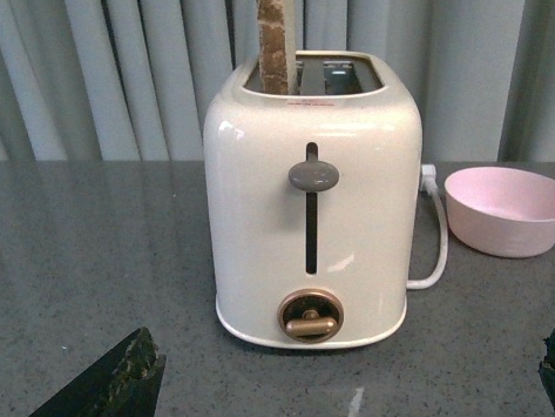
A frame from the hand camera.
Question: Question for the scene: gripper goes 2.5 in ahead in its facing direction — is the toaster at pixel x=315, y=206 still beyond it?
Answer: Yes

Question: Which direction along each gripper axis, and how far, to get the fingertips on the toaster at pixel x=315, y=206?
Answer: Left: 0.1 in / down: 1.4 in / forward: 5.3 in

